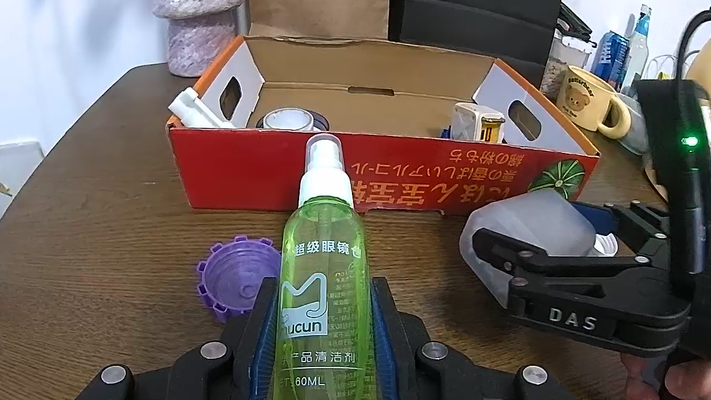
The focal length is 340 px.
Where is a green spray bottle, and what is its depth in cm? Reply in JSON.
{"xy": [324, 364], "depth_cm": 8.5}
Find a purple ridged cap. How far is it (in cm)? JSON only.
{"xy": [232, 275], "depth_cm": 18.2}
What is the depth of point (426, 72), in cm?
38.7
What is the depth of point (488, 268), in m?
0.17
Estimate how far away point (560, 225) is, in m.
0.17
